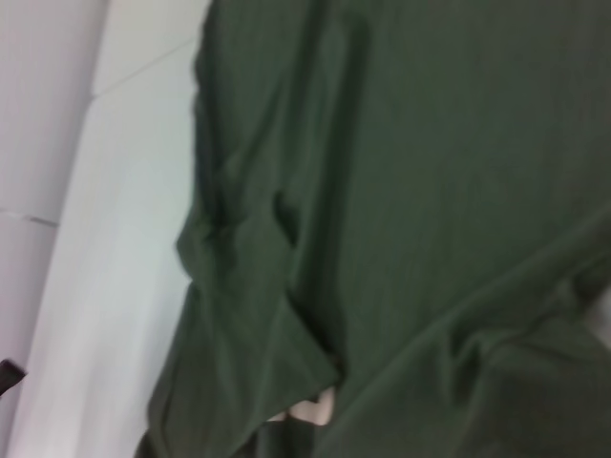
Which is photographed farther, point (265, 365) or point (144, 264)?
point (144, 264)

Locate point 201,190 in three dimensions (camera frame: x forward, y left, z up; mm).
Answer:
(520, 98, 37)

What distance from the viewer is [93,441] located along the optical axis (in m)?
0.651

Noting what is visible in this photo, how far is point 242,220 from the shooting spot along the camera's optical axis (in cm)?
49.8

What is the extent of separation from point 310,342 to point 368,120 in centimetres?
16.2

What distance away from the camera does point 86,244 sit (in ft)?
2.689

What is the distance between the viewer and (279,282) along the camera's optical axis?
16.95 inches

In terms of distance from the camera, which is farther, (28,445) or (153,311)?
(28,445)

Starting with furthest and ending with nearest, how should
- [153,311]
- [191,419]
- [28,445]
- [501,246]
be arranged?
[28,445]
[153,311]
[191,419]
[501,246]

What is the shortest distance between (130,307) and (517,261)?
48.4 cm

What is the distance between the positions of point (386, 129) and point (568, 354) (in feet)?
0.644

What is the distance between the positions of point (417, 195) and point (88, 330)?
1.742ft

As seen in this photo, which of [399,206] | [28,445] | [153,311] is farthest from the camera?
[28,445]

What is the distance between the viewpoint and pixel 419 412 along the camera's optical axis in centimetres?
31.5

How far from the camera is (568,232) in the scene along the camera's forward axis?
285 millimetres

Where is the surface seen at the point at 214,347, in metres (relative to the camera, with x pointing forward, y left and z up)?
(0.472, 0.079, -0.095)

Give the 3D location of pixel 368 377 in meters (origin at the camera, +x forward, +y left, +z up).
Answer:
(0.357, -0.035, -0.090)

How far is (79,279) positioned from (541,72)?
67.6 cm

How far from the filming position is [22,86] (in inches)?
37.54

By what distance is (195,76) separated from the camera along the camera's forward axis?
601mm

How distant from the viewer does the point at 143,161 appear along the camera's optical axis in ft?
2.427

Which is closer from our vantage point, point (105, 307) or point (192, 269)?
point (192, 269)

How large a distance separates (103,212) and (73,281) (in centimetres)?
11.1
